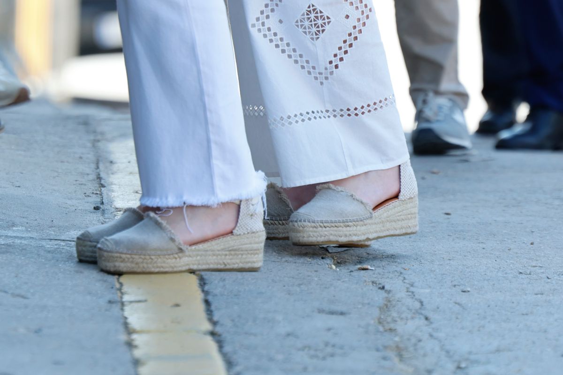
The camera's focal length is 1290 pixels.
> When you look at this picture and think about how far things are from the camera, which would you say is nearer, the surface at (430, 62) or the beige espadrille shoe at (180, 256)?
A. the surface at (430, 62) B. the beige espadrille shoe at (180, 256)
B
> Give me the depth of the braided rope sole at (193, 257).
A. 1.14 m B. 1.75 m
B
> Which one is farther, camera-wise: the surface at (134, 312) or the white sneaker at (439, 126)?
A. the white sneaker at (439, 126) B. the surface at (134, 312)
A
